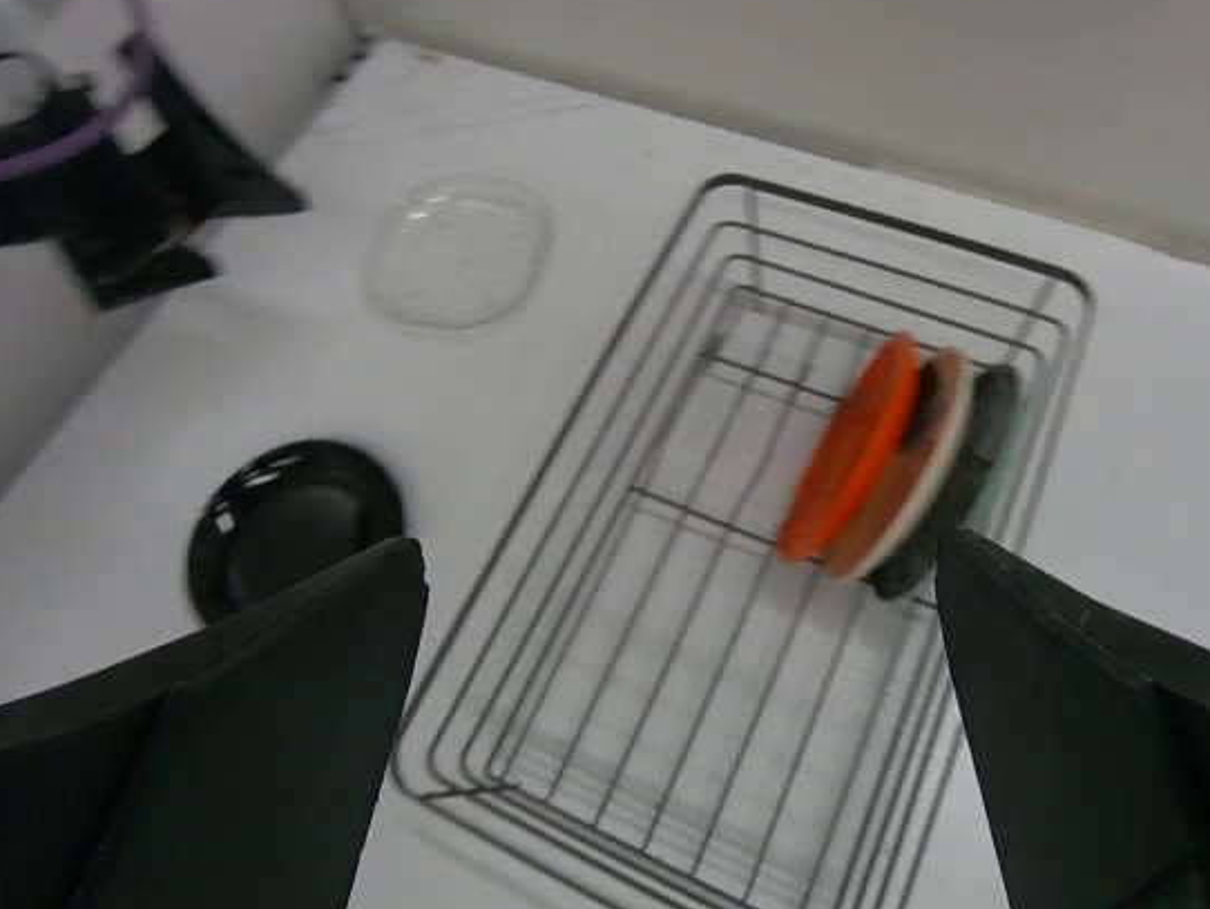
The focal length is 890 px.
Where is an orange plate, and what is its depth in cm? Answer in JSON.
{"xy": [862, 436], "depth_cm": 47.9}
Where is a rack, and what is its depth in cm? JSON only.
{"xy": [684, 722], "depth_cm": 52.3}
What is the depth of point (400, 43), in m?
0.81
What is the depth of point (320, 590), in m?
0.11
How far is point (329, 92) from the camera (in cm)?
80.3
